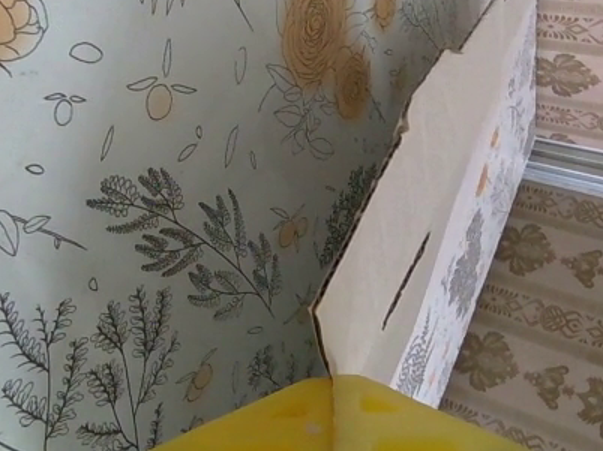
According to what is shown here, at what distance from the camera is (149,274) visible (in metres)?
0.17

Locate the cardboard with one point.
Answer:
(438,224)

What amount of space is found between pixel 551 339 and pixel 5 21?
64.0cm

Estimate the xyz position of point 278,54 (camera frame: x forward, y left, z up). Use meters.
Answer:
(0.188, 0.008, 0.056)

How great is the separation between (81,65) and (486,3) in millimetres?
314

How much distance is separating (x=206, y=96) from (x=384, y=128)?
135 mm

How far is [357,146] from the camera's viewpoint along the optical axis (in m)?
0.26

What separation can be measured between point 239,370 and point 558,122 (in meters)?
0.57

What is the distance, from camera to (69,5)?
0.12 meters

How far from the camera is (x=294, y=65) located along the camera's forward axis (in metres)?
0.20

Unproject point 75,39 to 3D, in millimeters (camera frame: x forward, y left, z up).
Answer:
(124, 48, 40)

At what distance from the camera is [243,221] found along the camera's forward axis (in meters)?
0.20

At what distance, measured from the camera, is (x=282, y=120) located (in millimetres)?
201

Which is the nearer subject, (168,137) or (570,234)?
(168,137)

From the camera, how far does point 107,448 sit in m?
0.17

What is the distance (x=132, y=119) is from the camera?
5.67 inches

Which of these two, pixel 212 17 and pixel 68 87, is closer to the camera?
pixel 68 87

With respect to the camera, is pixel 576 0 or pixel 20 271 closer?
pixel 20 271
